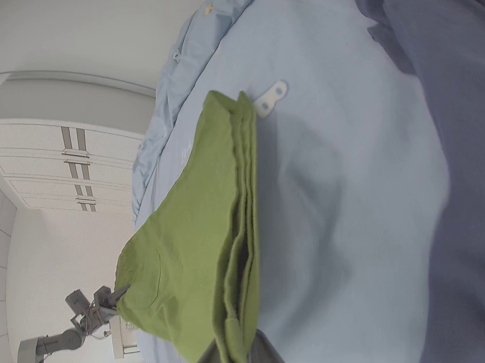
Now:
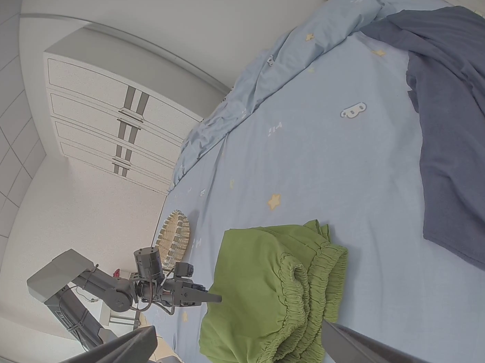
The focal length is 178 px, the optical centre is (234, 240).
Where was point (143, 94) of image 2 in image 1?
[78, 130]
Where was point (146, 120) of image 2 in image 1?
[91, 154]
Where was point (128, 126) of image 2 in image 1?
[77, 165]
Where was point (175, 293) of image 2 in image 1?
moved
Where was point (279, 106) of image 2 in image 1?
[191, 115]
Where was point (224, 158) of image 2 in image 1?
[157, 192]
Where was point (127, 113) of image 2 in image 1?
[71, 153]
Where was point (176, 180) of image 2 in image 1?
[136, 210]
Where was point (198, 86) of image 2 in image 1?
[134, 101]
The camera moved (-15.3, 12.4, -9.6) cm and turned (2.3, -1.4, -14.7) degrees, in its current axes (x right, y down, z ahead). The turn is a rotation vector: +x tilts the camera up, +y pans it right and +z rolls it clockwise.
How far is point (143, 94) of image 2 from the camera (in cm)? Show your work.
Match in image 1: (78, 130)
Lens distortion: too large to triangulate
Depth by eye ≈ 102.1 cm
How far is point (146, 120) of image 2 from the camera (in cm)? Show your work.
Match in image 1: (91, 154)
Lens distortion: too large to triangulate
Depth by eye ≈ 126.9 cm
